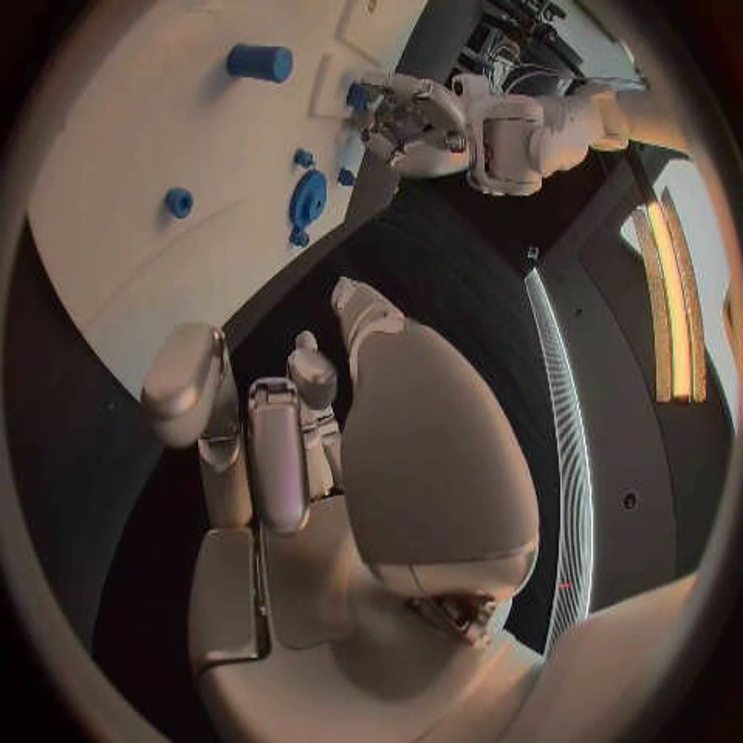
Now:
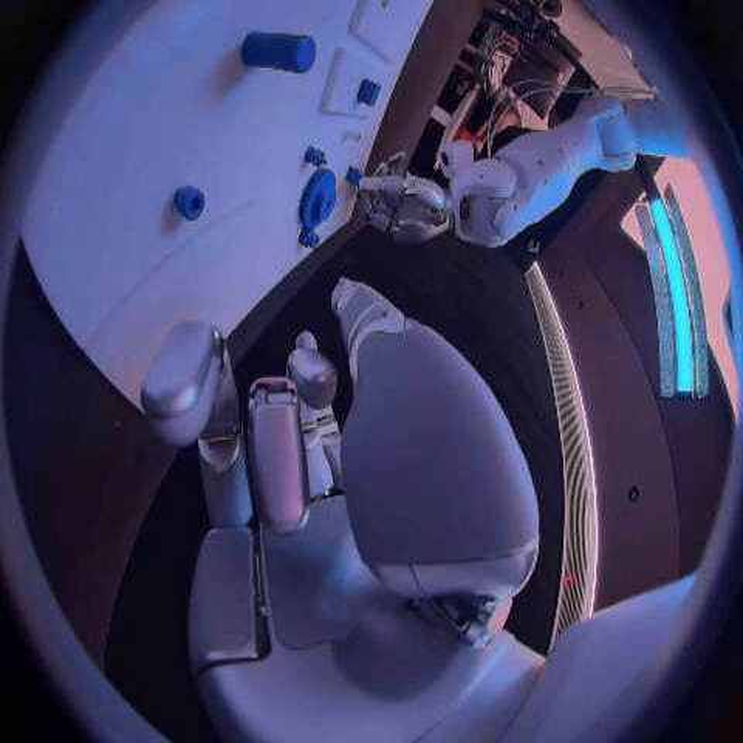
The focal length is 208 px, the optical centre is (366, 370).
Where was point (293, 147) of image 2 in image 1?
[280, 150]
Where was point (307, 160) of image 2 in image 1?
[296, 162]
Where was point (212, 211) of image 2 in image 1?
[201, 210]
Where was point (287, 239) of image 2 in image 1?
[277, 238]
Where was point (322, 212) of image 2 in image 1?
[312, 212]
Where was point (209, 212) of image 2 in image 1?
[198, 211]
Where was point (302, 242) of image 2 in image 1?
[293, 241]
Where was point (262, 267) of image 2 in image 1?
[252, 264]
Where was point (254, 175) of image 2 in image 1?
[242, 177]
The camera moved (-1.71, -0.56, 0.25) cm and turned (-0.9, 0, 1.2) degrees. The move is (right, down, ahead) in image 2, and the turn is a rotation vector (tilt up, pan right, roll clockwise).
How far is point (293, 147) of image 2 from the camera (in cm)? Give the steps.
Same point in image 1: (280, 150)
Lens distortion: too large to triangulate
Depth ≈ 13.2 cm
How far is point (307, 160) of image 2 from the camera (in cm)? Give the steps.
Same point in image 1: (296, 162)
Lens distortion: too large to triangulate
Depth ≈ 15.9 cm
